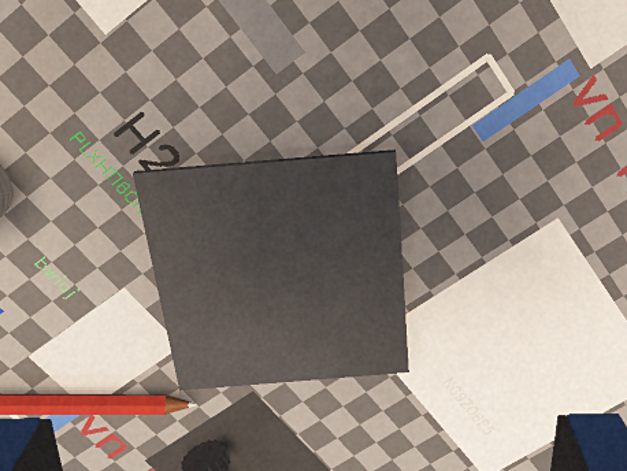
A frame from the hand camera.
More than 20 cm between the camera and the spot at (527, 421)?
yes
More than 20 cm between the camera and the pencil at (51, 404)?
yes
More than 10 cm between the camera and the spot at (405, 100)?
yes
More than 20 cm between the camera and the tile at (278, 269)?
yes
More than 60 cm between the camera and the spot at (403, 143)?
no
